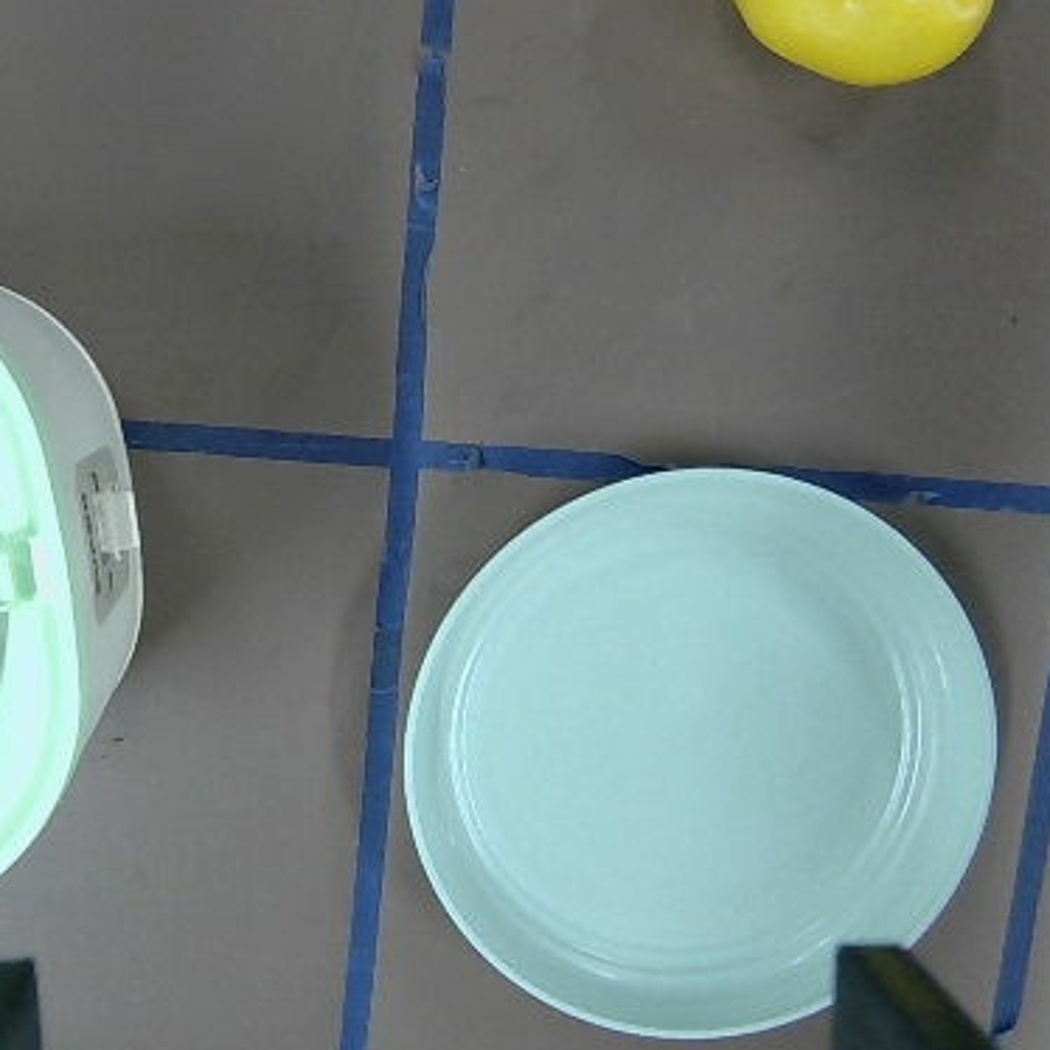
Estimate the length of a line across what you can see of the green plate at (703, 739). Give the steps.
Physical size ~ 20.3 cm
Edges: (458, 926), (939, 576)
Size in the image = sqrt((939 - 458)**2 + (926 - 576)**2) = 595 px
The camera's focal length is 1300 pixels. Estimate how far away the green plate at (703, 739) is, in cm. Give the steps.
Depth = focal length * physical size / size in the image = 1300 * 20.3 / 595 = 44.4 cm
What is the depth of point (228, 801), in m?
0.470
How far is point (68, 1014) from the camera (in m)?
0.481
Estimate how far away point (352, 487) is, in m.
0.454
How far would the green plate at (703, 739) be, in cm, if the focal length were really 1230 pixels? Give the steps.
Depth = focal length * physical size / size in the image = 1230 * 20.3 / 595 = 42.0 cm
